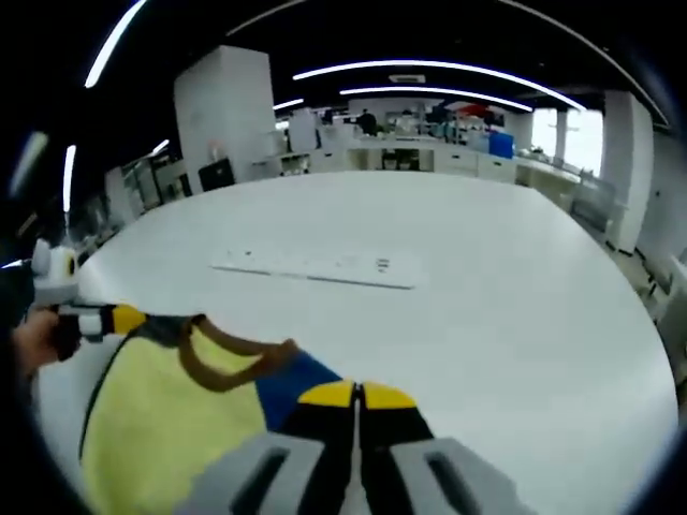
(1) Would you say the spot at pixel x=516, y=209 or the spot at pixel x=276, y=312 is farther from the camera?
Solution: The spot at pixel x=516, y=209
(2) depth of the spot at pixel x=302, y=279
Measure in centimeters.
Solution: Roughly 25.6 centimetres
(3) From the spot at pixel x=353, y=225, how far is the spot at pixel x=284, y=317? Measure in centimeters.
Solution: Roughly 20.7 centimetres
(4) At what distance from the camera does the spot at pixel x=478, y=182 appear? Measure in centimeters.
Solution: Roughly 58.7 centimetres
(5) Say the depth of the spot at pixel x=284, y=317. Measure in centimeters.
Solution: Roughly 20.9 centimetres
